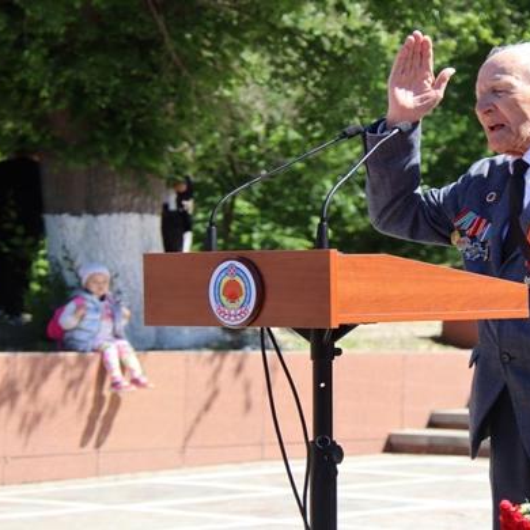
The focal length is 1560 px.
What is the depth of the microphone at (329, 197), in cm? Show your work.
Edges: (395, 127), (317, 249)
Actual span across the line of sight ≈ 32.5 cm
Apparent span = sqrt((395 - 317)^2 + (249 - 127)^2) = 145 px
Depth = focal length * actual span / apparent span = 1560 * 32.5 / 145 = 349.7 cm
